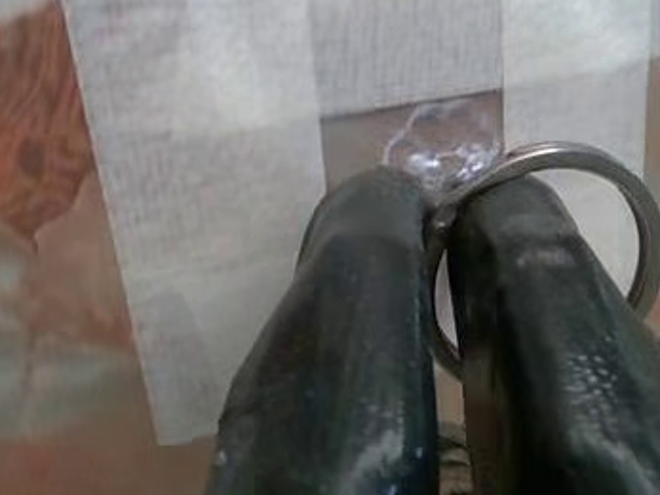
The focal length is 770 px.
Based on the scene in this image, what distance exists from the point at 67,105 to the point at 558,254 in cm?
7.0

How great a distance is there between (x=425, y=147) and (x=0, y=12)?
0.068m

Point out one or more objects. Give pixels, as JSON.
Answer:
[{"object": "metal key ring", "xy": [641, 212]}, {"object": "small clear hook", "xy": [436, 139]}]

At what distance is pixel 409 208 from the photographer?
0.094 metres

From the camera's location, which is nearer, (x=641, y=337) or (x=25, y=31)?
(x=641, y=337)

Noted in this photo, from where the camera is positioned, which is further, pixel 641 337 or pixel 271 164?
pixel 271 164

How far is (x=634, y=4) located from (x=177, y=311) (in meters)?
0.096

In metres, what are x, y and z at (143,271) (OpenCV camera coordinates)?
(-0.029, 0.003, 0.122)

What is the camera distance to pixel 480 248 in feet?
0.272

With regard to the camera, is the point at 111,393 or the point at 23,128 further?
the point at 111,393

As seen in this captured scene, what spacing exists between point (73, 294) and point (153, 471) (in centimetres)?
3.7

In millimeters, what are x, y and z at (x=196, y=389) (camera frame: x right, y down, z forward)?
(-22, 23, 135)

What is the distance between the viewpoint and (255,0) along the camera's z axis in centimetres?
10.9

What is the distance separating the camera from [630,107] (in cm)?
14.1

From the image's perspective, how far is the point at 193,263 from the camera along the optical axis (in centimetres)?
12.4

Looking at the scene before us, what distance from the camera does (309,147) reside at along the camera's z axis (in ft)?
0.399

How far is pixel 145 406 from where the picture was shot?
0.434 feet

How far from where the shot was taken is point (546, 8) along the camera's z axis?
0.126 metres
